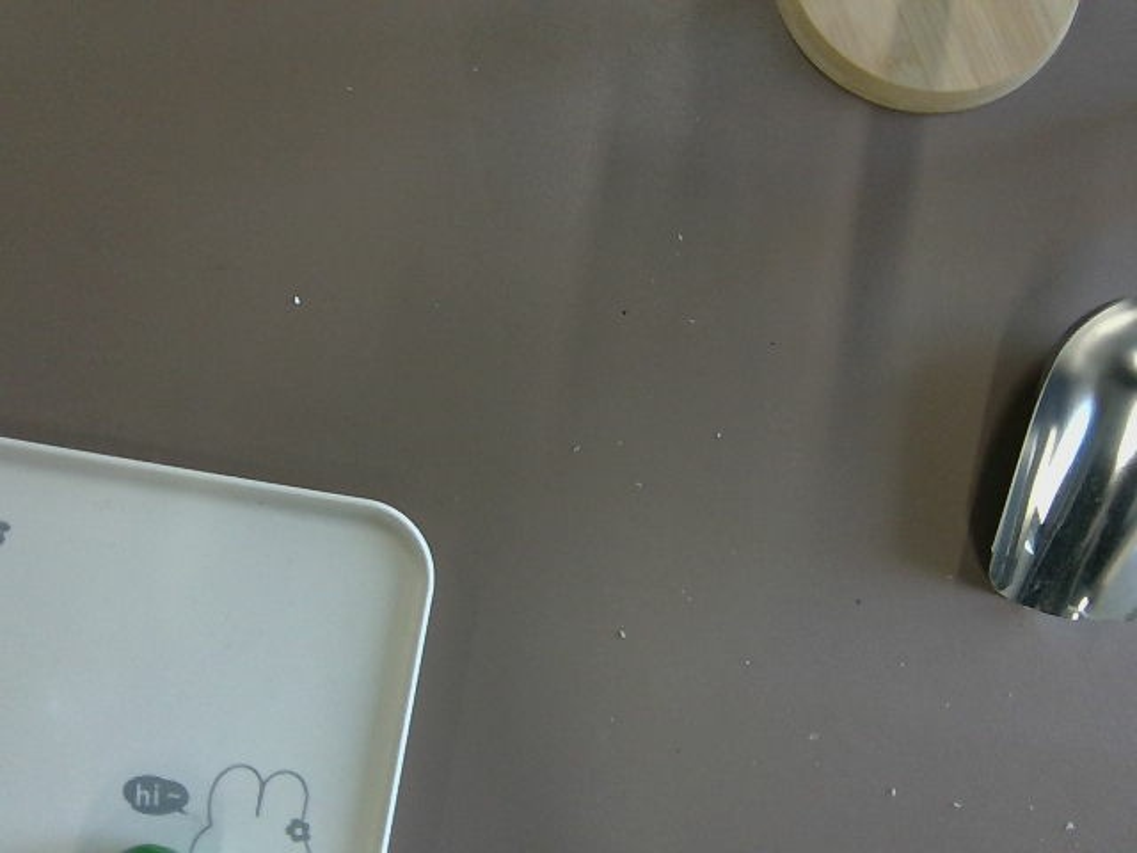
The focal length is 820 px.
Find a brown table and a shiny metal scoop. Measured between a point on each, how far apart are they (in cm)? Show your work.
Brown table: at (624, 267), depth ≈ 38.0 cm
Shiny metal scoop: at (1075, 471), depth ≈ 35.6 cm
Offset in the image plane ≈ 21.5 cm
Depth offset = 38.0 - 35.6 = 2.4 cm
Total distance = √(offset in the image plane² + depth offset²) = √(21.5² + 2.4²) = 21.6 cm
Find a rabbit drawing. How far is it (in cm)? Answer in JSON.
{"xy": [247, 804], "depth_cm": 35.5}
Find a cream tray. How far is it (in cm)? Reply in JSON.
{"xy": [215, 605], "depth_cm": 36.2}
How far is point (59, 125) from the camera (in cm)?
37.9
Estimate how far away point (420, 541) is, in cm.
35.9
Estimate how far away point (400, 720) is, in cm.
35.5
